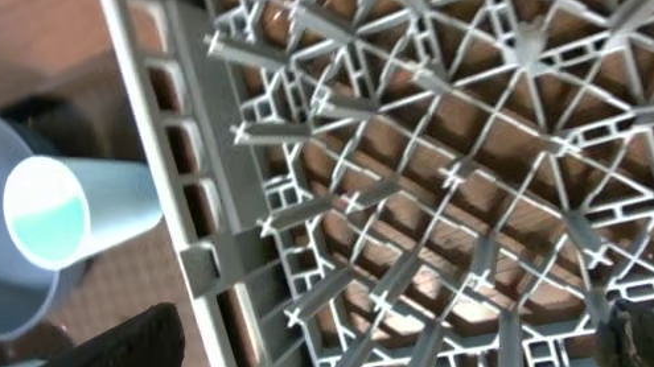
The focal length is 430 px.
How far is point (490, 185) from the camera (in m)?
0.289
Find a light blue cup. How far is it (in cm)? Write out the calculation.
Pixel: (97, 215)
Edge pixels: (60, 158), (100, 250)
Span in the image = √((100 − 60)² + (250 − 158)²) = 100 px
Actual span ≈ 6.8 cm
Depth = focal length × actual span / span in the image = 430 × 6.8 / 100 = 29.2 cm
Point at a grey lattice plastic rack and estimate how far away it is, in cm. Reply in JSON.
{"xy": [332, 49], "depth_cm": 30.1}
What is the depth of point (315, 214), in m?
0.293
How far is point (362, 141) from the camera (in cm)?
31.1
